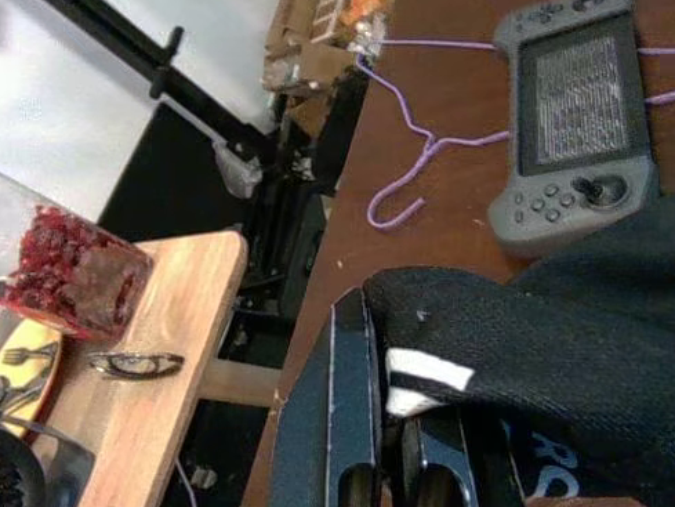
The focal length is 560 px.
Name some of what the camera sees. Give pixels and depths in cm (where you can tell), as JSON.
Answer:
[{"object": "grey game controller", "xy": [573, 122], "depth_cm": 37.4}, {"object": "purple wire hanger", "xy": [429, 149]}]

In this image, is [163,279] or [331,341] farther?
[163,279]

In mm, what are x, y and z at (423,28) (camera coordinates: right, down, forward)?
(89, -236, 582)

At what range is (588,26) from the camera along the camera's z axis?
404 millimetres

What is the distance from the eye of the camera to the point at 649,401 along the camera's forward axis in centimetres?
7.0

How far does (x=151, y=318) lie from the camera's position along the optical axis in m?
0.547

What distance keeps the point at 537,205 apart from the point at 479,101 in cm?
15.1

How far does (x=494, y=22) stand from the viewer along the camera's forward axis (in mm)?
505

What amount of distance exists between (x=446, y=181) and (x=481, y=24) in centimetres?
17.5

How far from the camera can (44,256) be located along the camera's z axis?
50.8cm

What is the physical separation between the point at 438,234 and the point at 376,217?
0.076 m

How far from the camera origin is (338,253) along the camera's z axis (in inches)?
19.89

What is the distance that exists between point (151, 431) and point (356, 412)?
1.436ft

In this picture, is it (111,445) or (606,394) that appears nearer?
(606,394)

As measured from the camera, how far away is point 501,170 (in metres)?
0.419

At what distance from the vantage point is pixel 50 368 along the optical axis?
0.601 m

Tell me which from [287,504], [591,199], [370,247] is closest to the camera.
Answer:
[287,504]

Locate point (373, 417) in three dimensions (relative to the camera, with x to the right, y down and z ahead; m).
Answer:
(0.004, 0.020, 0.070)
